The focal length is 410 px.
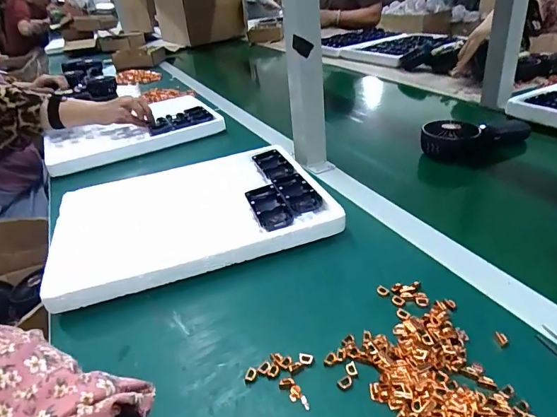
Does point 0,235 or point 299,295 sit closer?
point 299,295

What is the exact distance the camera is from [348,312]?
392 mm

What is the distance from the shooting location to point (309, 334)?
369 mm

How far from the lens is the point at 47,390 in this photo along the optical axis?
0.23m

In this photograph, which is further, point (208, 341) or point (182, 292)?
point (182, 292)

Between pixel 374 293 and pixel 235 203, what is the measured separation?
0.39 m

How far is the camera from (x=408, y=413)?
0.30m

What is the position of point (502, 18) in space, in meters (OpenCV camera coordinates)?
(0.455, -0.387, 0.839)

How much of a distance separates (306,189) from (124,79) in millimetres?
1571

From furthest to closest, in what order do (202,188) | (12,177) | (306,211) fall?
(12,177) → (202,188) → (306,211)

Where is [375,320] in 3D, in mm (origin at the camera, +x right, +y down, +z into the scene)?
(90, 105, 382)

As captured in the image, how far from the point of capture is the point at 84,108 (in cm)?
99.7

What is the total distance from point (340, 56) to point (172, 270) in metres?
1.39

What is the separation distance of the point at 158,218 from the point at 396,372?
504 millimetres

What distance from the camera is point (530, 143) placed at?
0.73 m

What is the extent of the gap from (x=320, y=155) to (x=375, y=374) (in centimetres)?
42.6

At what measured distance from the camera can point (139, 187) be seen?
66.9 centimetres

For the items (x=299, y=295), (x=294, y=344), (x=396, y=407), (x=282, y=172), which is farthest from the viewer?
(x=282, y=172)

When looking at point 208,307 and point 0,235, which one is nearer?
point 208,307

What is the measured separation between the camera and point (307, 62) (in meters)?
0.65

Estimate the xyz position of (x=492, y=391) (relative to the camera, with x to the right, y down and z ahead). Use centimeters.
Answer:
(16.2, 13.9, 31.2)

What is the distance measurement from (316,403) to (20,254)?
714 millimetres

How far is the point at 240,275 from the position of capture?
0.47 meters
